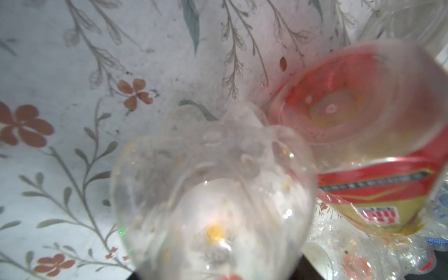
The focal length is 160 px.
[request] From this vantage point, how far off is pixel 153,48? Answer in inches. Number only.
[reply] 3.1
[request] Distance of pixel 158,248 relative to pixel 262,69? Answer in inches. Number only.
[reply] 4.5
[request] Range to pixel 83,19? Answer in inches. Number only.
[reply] 2.6
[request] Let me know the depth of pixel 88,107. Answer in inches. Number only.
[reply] 3.0
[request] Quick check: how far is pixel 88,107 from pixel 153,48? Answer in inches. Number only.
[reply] 1.6
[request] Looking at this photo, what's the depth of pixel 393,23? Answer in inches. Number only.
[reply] 5.2
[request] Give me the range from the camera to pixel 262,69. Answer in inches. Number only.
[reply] 4.0
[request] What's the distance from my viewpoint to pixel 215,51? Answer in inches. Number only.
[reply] 3.5
